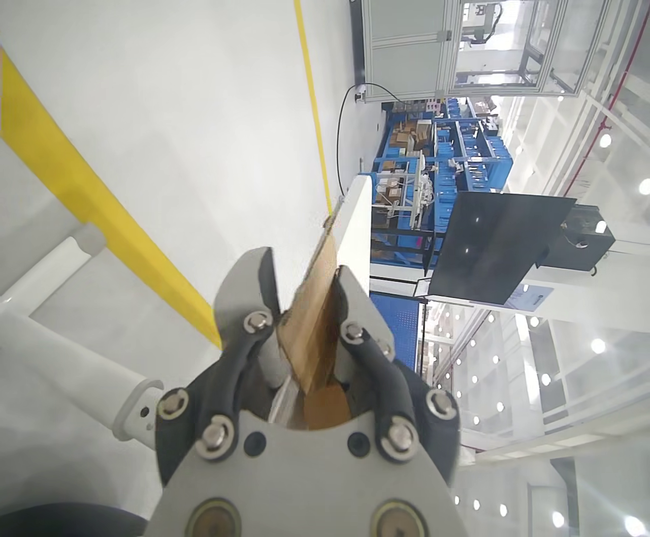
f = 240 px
The distance from the camera to the spot at (152, 101) is 24.0 inches.
The distance from the camera to the spot at (288, 46) is 46.9 inches.
The distance from the camera to the spot at (542, 150) is 180.0 inches.
